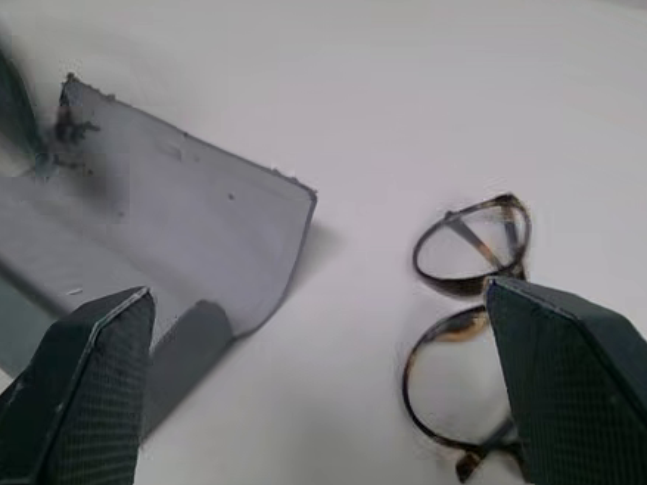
The case located at (x=93, y=260) sits 23.8 cm from the camera.
Pixel (x=482, y=478) has a depth from the camera of 18.6 cm.
The camera is separated from pixel (x=151, y=195) by 24.3 cm.
The depth of pixel (x=463, y=249) is 26.4 cm.
Of pixel (x=25, y=328) and pixel (x=52, y=364), the one in front from the camera's view is pixel (x=52, y=364).
